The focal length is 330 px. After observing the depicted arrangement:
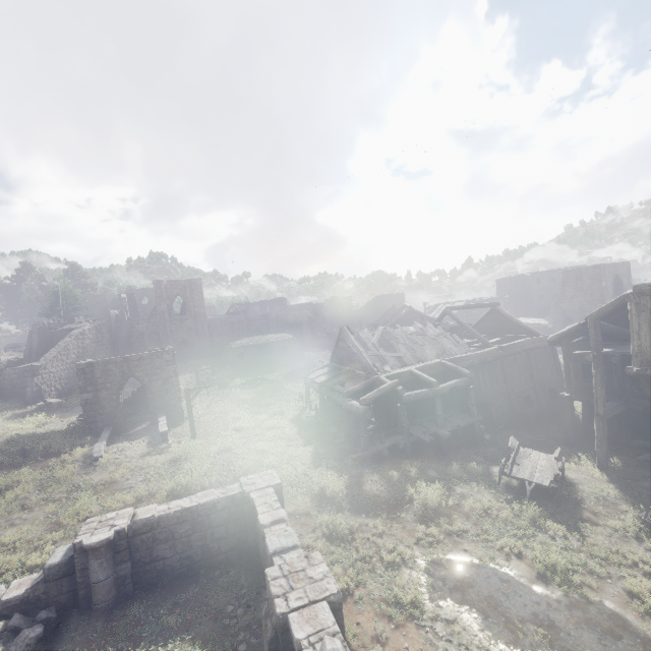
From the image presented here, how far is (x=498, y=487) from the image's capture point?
14.0 metres

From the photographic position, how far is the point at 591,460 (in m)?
16.8

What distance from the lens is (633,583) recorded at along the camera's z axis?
9.21 metres

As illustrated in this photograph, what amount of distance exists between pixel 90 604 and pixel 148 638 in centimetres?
240

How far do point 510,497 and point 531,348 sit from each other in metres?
13.5

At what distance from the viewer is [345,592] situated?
934cm

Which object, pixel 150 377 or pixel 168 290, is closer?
pixel 150 377

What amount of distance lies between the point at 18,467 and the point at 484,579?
21748mm

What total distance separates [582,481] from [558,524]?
3.89 metres

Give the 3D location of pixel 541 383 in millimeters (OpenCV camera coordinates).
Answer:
(15502, 4195, 23344)

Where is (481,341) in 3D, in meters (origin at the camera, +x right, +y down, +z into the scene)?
(11.30, 1.14, 23.55)

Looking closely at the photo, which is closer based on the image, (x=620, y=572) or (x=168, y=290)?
(x=620, y=572)

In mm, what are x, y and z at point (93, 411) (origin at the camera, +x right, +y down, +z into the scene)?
(-15665, 5793, 21938)

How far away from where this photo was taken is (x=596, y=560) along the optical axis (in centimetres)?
1024

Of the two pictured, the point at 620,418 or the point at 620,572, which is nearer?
the point at 620,572

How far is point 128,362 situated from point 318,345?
107 ft

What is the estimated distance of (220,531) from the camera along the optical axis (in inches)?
422

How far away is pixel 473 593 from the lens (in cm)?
927

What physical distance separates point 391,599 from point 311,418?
1555cm

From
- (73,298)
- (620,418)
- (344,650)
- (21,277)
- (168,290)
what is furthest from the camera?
(21,277)

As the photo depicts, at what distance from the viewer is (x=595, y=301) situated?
125 ft

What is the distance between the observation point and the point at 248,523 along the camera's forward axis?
10.8 metres

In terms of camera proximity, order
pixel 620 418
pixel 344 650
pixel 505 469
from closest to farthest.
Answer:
pixel 344 650
pixel 505 469
pixel 620 418
